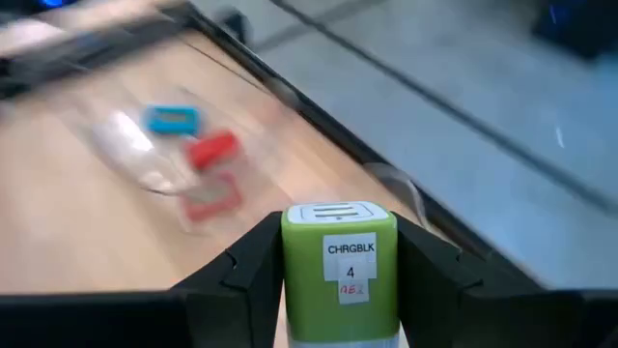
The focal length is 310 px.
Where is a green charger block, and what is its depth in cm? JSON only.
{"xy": [340, 235], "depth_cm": 8.3}
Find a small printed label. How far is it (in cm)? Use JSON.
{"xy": [352, 288], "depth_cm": 8.4}
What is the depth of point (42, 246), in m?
0.321
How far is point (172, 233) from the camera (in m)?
0.339
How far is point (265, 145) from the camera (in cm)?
41.7
